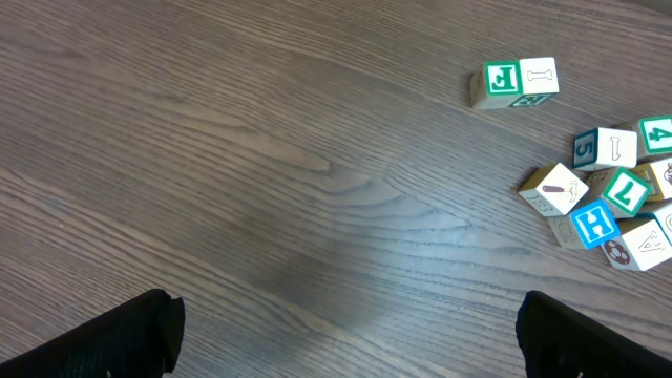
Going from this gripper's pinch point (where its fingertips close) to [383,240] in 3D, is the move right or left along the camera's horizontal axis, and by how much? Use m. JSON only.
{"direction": "right", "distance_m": 0.041}

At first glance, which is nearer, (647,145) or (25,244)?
(647,145)

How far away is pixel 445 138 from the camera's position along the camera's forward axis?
302mm

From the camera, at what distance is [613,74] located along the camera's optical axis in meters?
0.308

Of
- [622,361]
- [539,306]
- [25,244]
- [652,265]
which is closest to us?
[622,361]

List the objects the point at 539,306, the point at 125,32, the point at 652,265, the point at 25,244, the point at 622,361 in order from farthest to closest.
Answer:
the point at 125,32
the point at 25,244
the point at 652,265
the point at 539,306
the point at 622,361

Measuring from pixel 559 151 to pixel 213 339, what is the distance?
33.9cm

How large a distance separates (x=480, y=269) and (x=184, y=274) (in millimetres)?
251

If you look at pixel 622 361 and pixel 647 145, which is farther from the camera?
pixel 647 145

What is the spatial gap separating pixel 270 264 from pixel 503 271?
0.646 feet

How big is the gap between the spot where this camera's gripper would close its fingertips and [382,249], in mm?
199

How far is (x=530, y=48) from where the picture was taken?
0.312m

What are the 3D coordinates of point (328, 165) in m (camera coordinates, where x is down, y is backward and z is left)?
(-0.022, -0.300, 0.008)

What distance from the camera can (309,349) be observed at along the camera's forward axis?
28.0 cm

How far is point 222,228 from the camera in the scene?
0.963 feet

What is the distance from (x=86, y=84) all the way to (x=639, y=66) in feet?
1.671

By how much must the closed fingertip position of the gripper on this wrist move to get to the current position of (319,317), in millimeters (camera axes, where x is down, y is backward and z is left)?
(72, -188, 14)

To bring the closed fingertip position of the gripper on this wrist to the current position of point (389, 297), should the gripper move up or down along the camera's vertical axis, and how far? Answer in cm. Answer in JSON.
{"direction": "down", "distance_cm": 5.6}

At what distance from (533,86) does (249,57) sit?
0.810 ft

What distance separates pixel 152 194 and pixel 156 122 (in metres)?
0.066

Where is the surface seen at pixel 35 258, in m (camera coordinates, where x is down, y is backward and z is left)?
(0.059, -0.293, 0.263)

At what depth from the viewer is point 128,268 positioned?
11.44 inches

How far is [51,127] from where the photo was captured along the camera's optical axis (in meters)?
0.308

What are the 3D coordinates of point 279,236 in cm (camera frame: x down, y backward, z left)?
(3.9, -29.2, 4.9)

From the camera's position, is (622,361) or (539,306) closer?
(622,361)

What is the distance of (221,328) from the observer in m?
0.283

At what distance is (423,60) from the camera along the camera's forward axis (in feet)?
1.022
